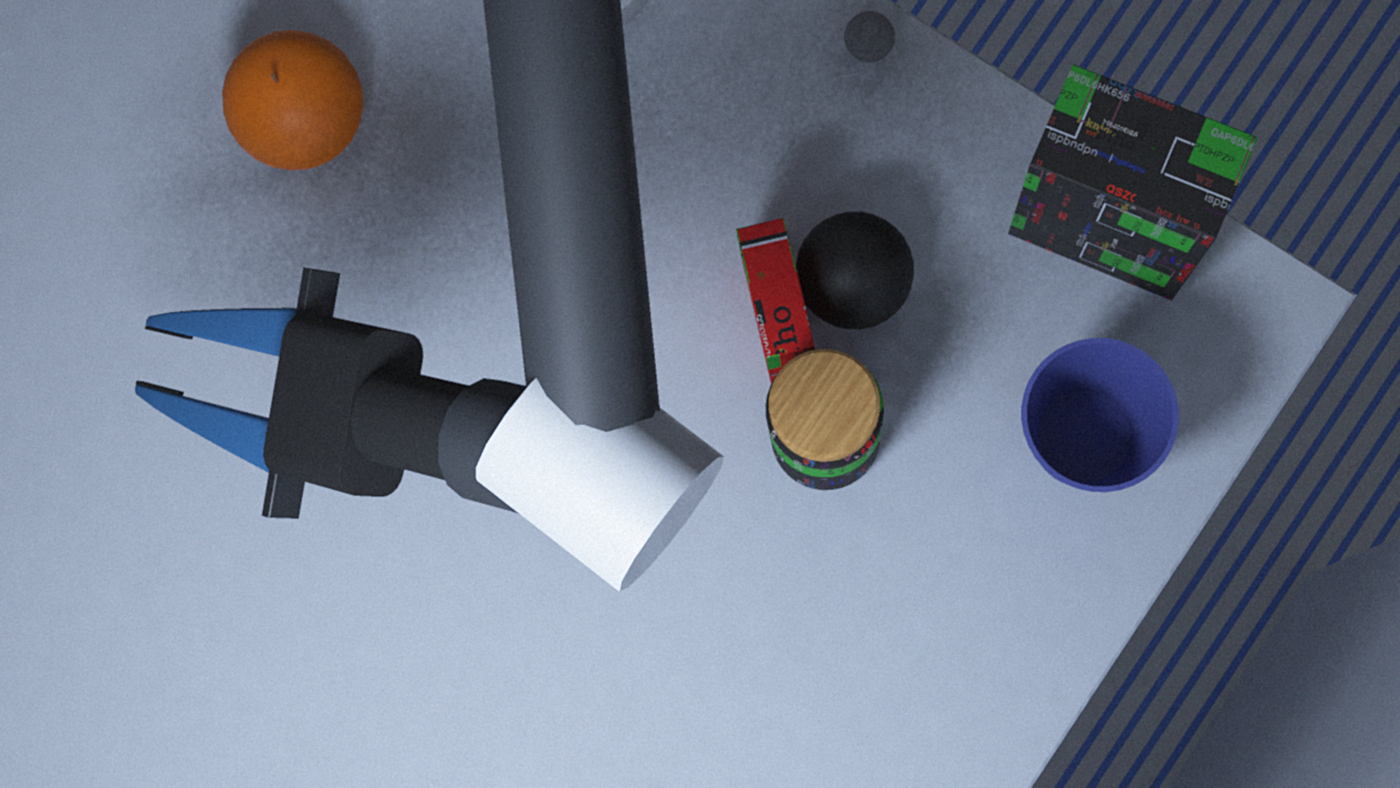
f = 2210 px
camera to the jar at x=825, y=419 distance pls
(in cm)
114
How far back from the lens is the box at x=1129, y=183? (in cm)
112
Please tell me the depth of the spot at x=325, y=79 as seen from the camera. (in cm)
124
Determine the distance from the spot at x=679, y=136 to the jar at x=825, y=419. (in cm)
24
If I'm looking through this camera, how far away is the ball at x=855, y=270? (in cm)
121
Depth estimate for the spot at x=1161, y=558, please. (in cm)
124
Determine whether the spot at x=308, y=47 is positioned farther from the camera than the spot at x=1048, y=79.
no
I'm wondering how far the ball at x=855, y=270 is from the box at x=1129, y=183. (in cm)
16
